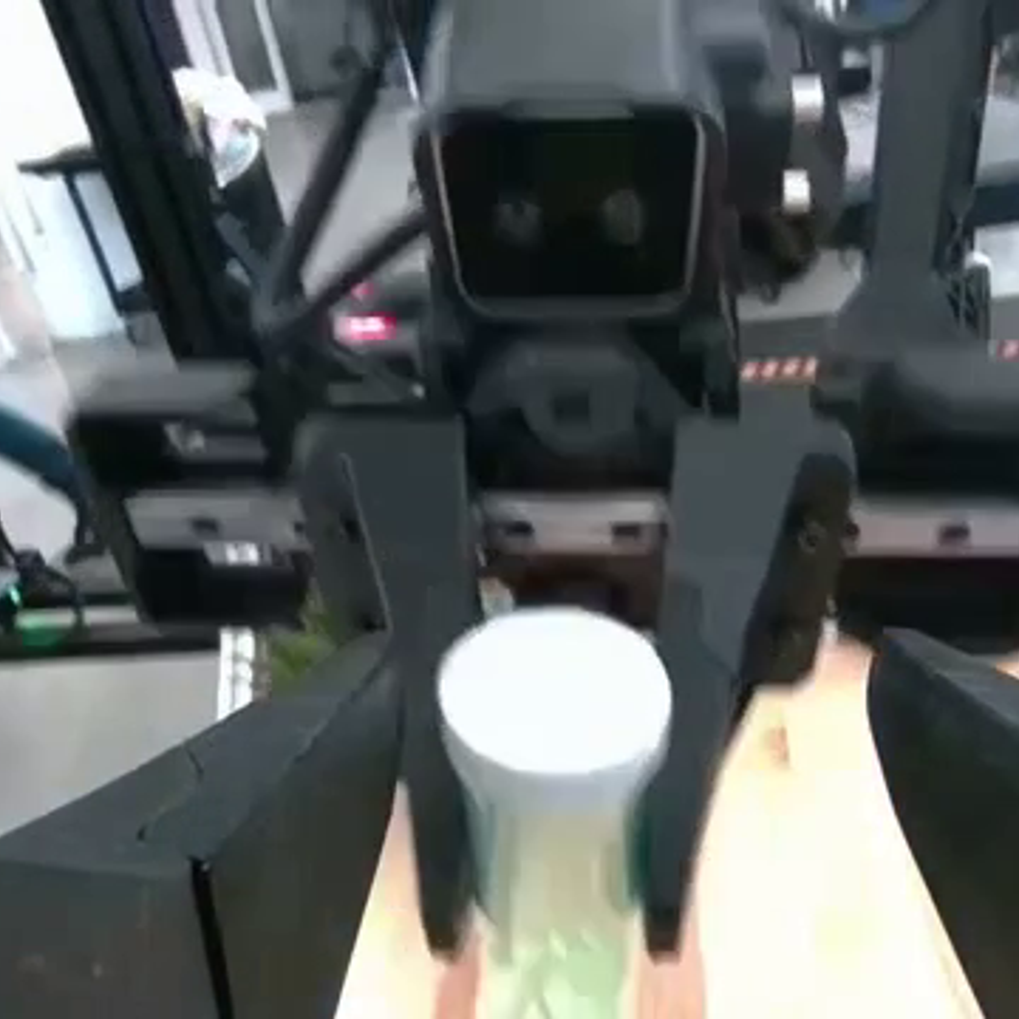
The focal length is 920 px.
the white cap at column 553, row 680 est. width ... 25 mm
